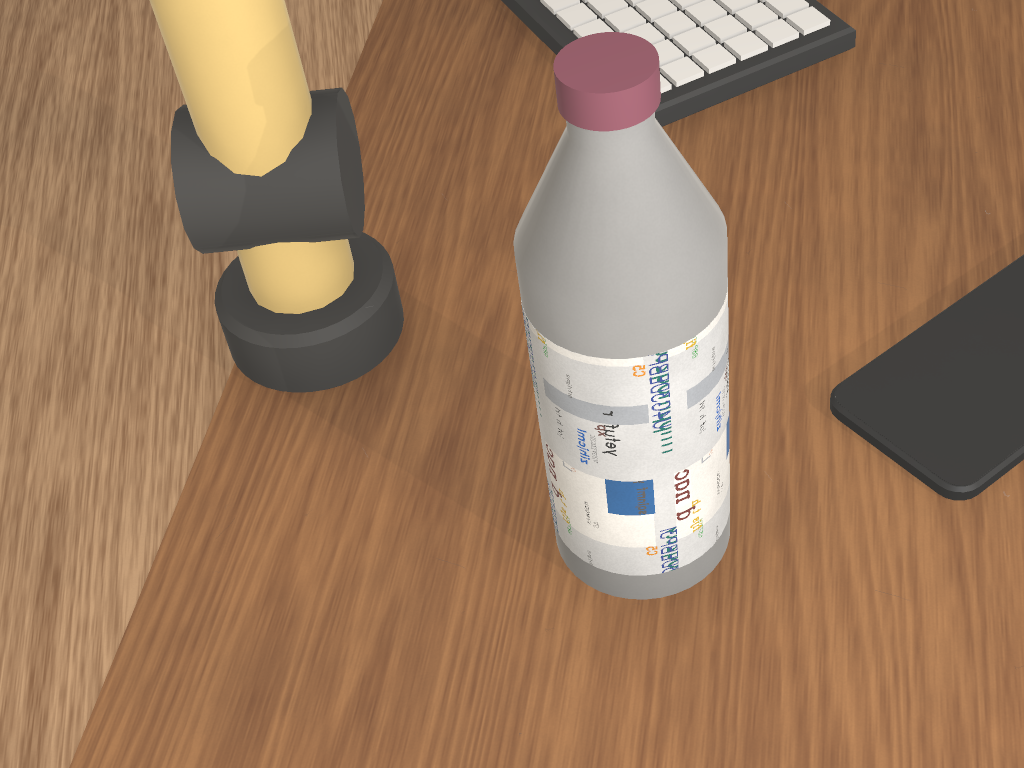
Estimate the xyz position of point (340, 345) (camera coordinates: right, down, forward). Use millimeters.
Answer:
(-72, -16, 628)

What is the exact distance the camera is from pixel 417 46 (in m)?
0.82

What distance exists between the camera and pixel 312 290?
624 mm

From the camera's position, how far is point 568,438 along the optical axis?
501 mm

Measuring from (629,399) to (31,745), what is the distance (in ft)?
0.83

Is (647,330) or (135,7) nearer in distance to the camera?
(647,330)

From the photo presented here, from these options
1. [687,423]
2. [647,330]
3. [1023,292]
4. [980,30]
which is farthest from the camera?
[980,30]

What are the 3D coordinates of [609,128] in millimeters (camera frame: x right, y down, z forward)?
(28, -72, 421)

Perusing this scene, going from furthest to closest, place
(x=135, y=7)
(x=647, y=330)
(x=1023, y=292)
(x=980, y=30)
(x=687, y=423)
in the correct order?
(x=135, y=7) > (x=980, y=30) > (x=1023, y=292) > (x=687, y=423) > (x=647, y=330)

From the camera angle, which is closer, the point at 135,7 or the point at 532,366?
the point at 532,366

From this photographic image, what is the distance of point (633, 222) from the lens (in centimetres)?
43.8

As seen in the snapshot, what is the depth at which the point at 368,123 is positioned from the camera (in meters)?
0.78

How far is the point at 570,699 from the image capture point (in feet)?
1.73

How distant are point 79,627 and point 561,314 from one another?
24.5 centimetres

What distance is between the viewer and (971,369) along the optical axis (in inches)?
23.74

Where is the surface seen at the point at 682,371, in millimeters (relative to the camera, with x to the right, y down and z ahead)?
(54, -4, 472)

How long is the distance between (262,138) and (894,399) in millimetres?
268

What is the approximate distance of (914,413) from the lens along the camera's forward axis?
23.24 inches

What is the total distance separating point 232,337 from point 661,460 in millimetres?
223

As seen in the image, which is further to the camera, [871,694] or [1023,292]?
[1023,292]

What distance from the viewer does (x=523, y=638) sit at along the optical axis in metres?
0.55

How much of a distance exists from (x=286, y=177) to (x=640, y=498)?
0.19 m

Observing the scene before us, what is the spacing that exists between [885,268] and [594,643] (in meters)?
0.23
